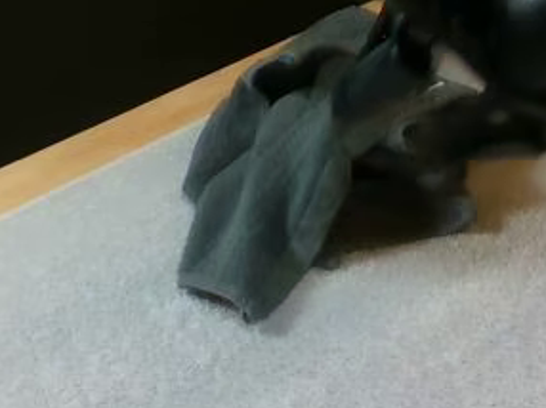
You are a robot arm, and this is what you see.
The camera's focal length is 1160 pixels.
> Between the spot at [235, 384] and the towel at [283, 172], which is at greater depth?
towel at [283, 172]
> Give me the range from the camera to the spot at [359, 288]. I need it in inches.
23.4
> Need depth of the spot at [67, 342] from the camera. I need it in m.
0.532
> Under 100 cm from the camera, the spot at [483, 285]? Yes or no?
yes
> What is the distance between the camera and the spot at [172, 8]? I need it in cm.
127.4
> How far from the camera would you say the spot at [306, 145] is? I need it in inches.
23.2
